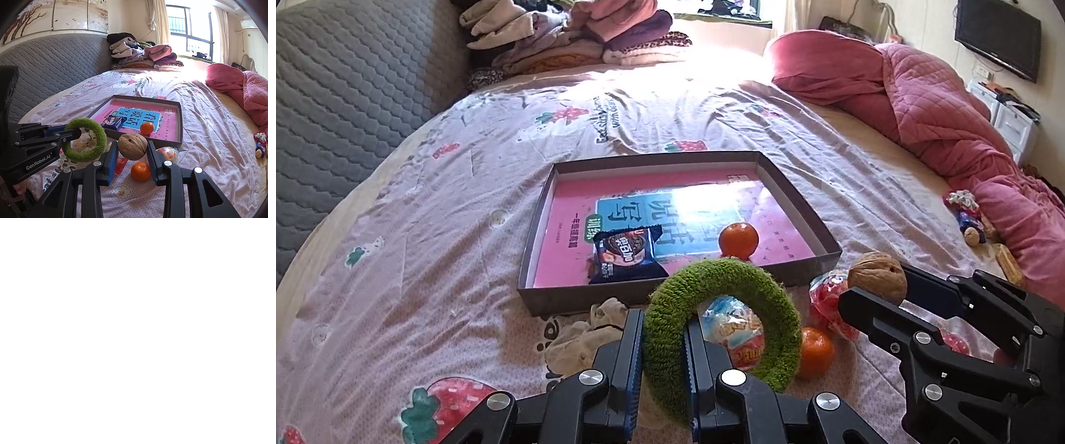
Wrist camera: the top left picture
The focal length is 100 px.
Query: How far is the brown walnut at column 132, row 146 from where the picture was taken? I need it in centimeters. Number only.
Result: 10
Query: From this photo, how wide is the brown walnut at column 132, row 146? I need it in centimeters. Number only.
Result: 3
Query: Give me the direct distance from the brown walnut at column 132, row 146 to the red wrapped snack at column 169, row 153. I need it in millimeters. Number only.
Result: 105
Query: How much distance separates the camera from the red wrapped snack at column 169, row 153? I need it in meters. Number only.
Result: 0.17
